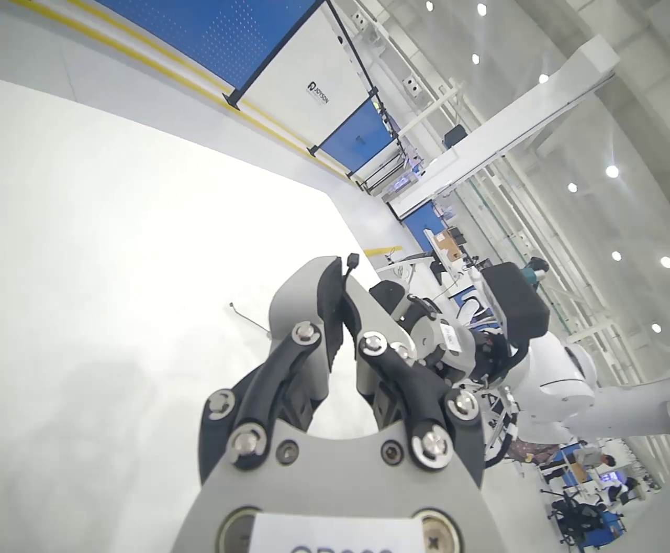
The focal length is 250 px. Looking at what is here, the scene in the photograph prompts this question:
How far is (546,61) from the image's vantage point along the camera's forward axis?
353.8cm

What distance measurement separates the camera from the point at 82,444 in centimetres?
14.7

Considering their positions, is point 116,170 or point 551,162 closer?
point 116,170

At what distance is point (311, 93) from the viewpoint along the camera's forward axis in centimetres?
247.2

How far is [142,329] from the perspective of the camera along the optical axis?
0.700 ft

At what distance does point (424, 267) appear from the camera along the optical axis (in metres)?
5.088

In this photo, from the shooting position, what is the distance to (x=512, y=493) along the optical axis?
2680 mm

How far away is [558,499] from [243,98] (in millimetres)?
6921

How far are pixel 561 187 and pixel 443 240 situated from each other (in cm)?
402.4

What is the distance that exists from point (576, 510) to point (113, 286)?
238.25 inches

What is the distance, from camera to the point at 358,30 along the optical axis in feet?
14.482

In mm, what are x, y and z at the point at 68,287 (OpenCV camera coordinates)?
(-213, 9, 183)

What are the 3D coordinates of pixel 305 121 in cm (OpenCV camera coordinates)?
(-41.1, -177.7, 282.1)

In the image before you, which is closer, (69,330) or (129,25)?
(69,330)

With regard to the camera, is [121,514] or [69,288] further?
[69,288]

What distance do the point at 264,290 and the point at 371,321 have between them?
0.994 feet

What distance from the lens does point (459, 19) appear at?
4.086 meters

